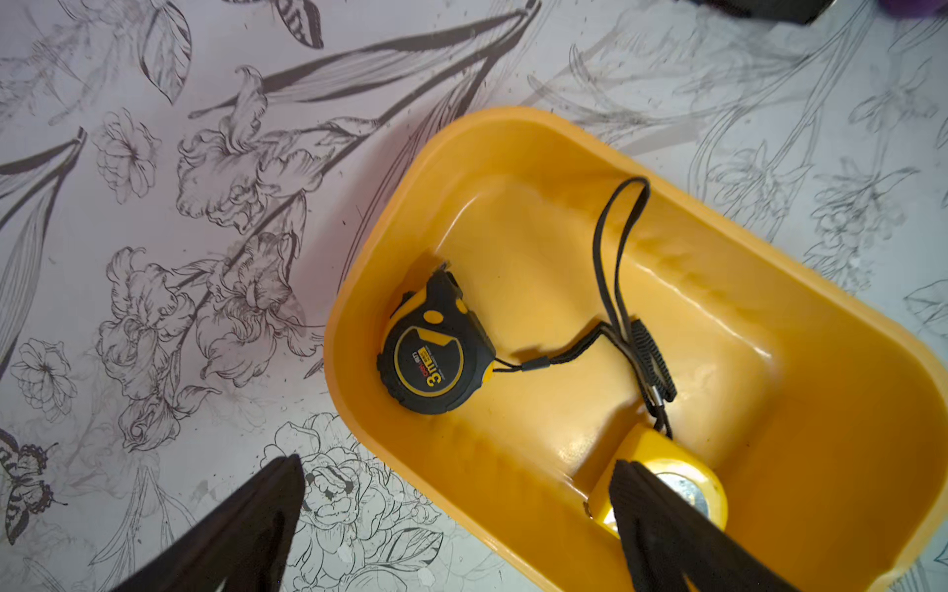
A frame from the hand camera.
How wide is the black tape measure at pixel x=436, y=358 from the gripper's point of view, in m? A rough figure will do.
It measures about 0.06 meters.
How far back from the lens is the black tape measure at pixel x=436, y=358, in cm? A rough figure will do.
18 centimeters from the camera.
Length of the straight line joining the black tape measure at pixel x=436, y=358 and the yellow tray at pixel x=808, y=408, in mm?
Looks like 196 millimeters.
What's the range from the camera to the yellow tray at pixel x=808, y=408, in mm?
It's about 173 millimeters away.
